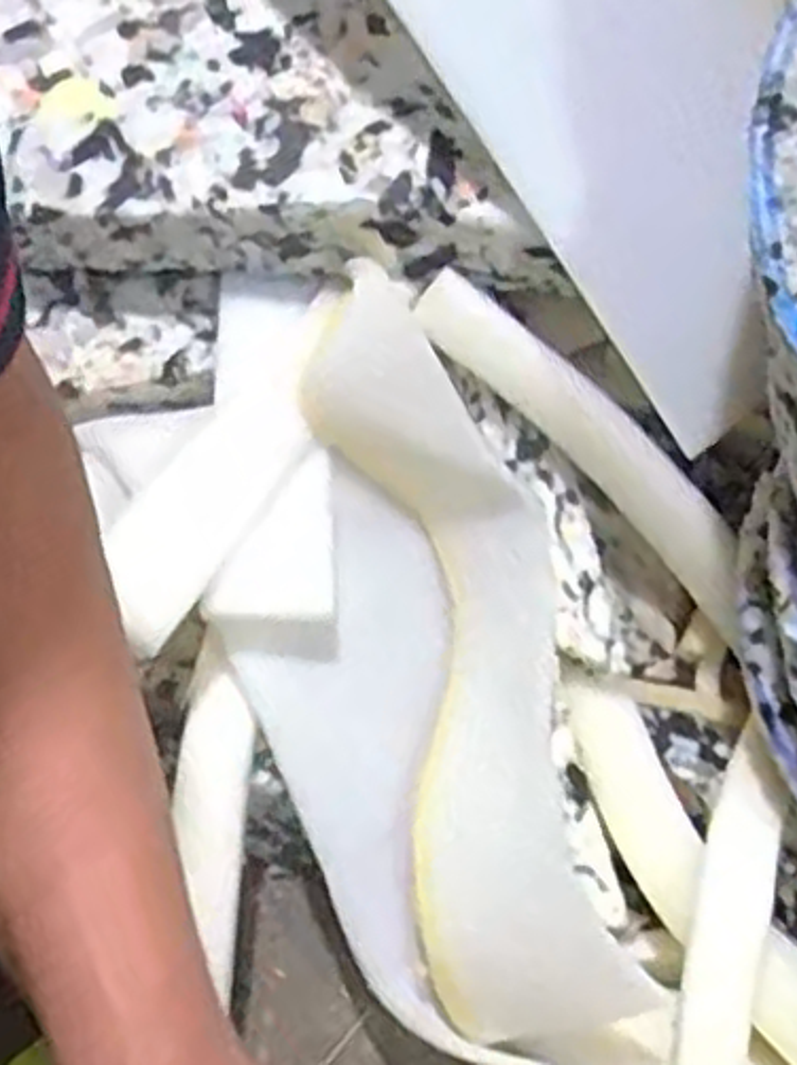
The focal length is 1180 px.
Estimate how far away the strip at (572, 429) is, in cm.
50.6
